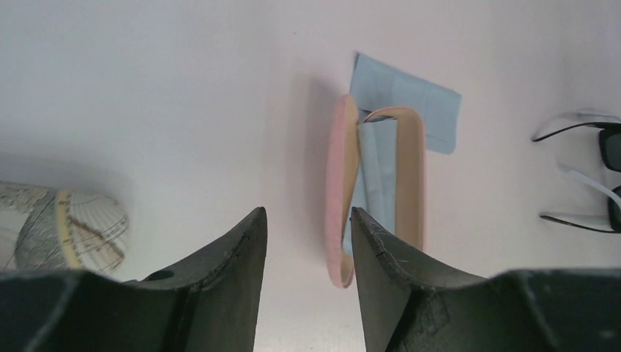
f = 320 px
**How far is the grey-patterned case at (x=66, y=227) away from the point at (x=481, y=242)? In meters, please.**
0.378 m.

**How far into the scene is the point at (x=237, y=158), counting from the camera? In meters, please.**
0.267 m.

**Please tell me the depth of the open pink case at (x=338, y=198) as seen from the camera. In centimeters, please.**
24.0 cm.

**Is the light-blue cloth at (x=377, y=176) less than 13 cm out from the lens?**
No.

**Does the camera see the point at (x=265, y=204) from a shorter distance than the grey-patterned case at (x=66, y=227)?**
No.

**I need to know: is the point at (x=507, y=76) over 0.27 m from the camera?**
Yes.

